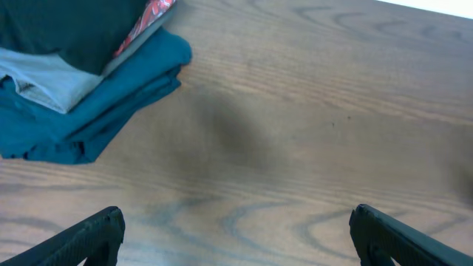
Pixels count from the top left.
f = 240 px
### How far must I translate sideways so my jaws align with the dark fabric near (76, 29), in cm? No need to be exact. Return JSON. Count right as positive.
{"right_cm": -17}

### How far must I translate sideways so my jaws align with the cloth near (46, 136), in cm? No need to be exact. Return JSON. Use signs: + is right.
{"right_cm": -25}

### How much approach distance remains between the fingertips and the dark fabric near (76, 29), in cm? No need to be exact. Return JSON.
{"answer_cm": 20}

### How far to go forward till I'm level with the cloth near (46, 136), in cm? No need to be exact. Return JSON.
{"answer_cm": 21}

